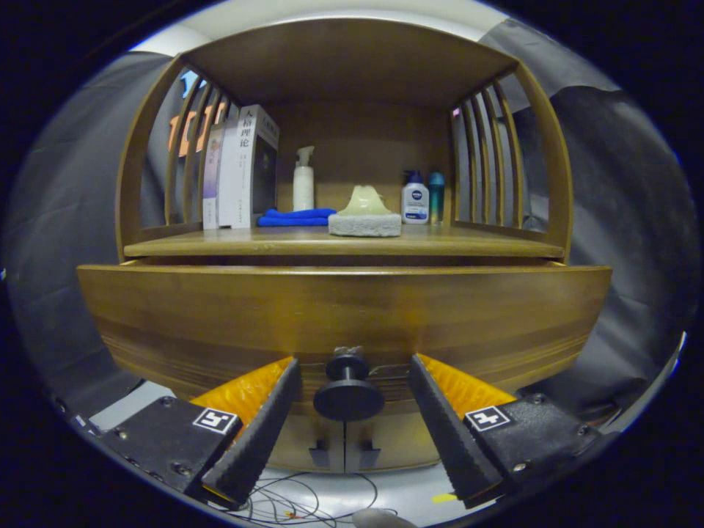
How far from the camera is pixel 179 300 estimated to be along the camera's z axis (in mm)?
122

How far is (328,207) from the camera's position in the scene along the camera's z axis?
520 mm

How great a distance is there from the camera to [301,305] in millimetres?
127

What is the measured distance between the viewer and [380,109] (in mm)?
461

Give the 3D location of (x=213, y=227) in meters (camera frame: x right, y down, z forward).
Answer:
(-0.249, -0.076, 0.369)

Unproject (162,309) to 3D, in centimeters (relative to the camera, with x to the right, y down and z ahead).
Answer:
(-13.5, 3.6, 12.3)

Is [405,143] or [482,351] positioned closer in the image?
[482,351]

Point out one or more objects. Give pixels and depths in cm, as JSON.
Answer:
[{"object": "grey sponge block", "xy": [365, 224], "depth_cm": 21.4}, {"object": "countertop", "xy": [187, 243], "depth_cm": 19.9}, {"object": "white pump bottle", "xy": [303, 180], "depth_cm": 45.8}, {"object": "wooden cabinet", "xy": [347, 314], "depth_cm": 12.9}, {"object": "slim teal bottle", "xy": [437, 196], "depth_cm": 50.3}, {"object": "folded blue cloth", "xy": [296, 215], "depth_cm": 38.8}]

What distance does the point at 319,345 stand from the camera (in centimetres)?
13.4

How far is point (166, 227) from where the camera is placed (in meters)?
0.266

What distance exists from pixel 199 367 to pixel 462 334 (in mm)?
193

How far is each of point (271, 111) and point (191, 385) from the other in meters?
0.648

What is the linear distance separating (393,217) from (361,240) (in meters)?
0.046

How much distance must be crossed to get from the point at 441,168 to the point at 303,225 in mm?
376

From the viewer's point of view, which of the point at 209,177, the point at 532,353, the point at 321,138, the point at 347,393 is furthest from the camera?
the point at 321,138

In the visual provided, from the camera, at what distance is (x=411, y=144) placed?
0.488 metres

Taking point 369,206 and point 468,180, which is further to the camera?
point 468,180

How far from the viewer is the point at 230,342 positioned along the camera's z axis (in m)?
0.131
